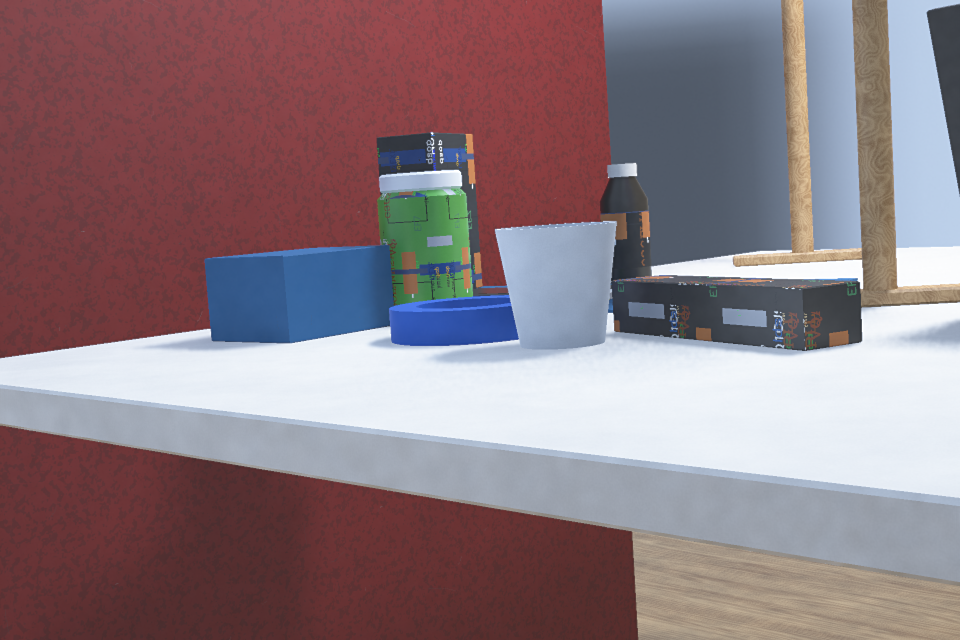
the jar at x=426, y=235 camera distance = 3.4 feet
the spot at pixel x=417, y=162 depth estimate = 4.3 feet
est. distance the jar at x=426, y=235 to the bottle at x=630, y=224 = 1.1 feet
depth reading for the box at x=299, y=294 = 3.2 feet
